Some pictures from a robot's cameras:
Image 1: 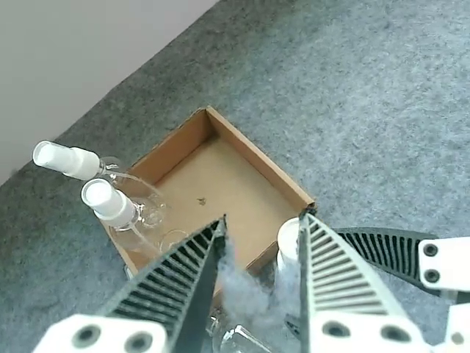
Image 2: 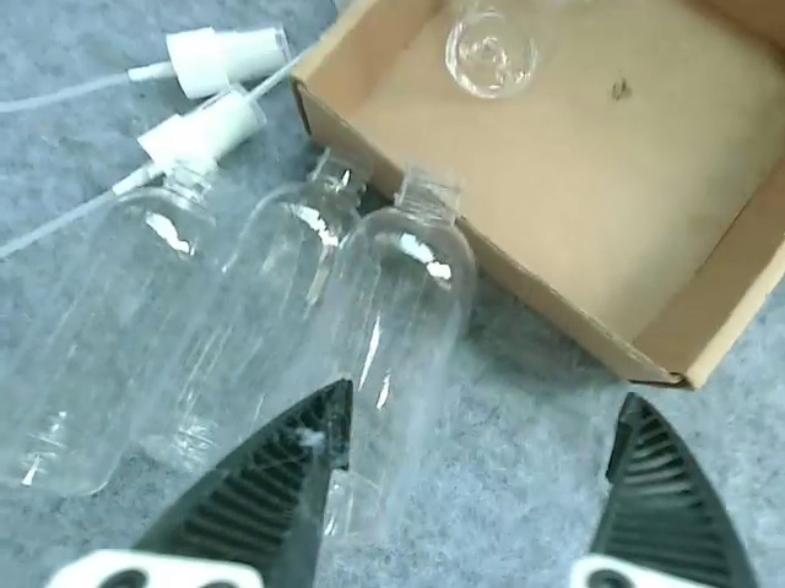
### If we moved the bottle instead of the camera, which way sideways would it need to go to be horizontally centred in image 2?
Right

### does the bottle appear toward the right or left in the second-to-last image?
Left

